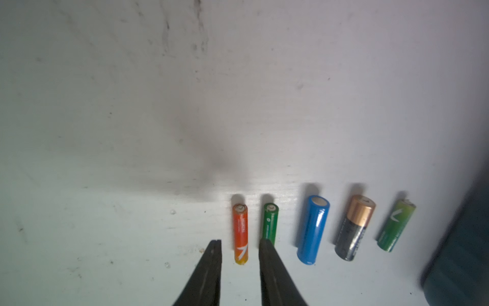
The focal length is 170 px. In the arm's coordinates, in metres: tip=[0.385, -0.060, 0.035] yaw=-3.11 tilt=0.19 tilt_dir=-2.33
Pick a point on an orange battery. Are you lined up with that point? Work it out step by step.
Orange battery: pixel (241, 233)
Going straight down, the gripper lands at: (239, 224)
Offset right in the picture ~ 0.002 m
Offset up in the picture ~ -0.006 m
Picture right, in the arm's axes = (cos(yaw), sin(yaw)) = (cos(-3.11), sin(-3.11)) = (-1.000, -0.032)
Picture up, in the arm's axes = (-sin(yaw), cos(yaw)) = (0.032, -1.000)
Move = offset right * picture right + offset up * picture up = 0.002 * (-1.000, -0.032) + (-0.006) * (0.032, -1.000) = (-0.002, 0.006) m
Target = tip + move = (0.385, -0.060) + (-0.002, 0.006) = (0.383, -0.054) m
Distance to move = sqrt((-0.002)**2 + 0.006**2) = 0.006 m
Lined up (within 0.02 m)? 0.006 < 0.02, so yes
